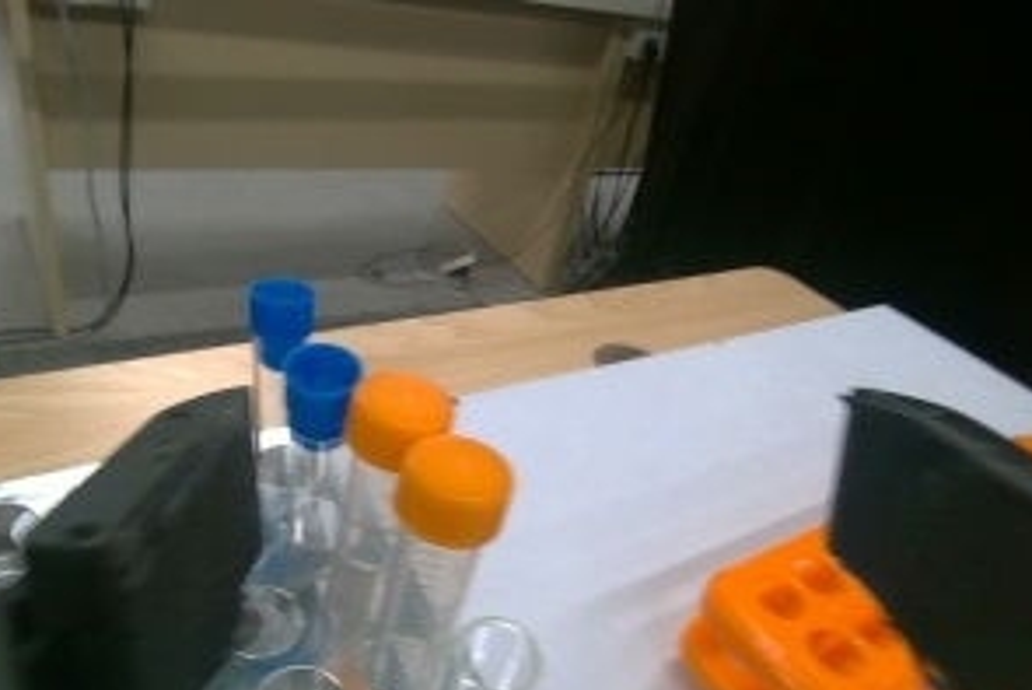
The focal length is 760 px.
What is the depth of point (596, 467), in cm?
35.6
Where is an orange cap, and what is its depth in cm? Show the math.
Location: (456, 485)
Opposite edges: (437, 544), (469, 440)
Span in pixels = sqrt((469 - 437)^2 + (544 - 440)^2) = 109 px
True span: about 2.0 cm
Distance = focal length * true span / span in pixels = 760 * 2.0 / 109 = 13.9 cm
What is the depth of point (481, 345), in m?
0.46
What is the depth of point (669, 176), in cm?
141.1
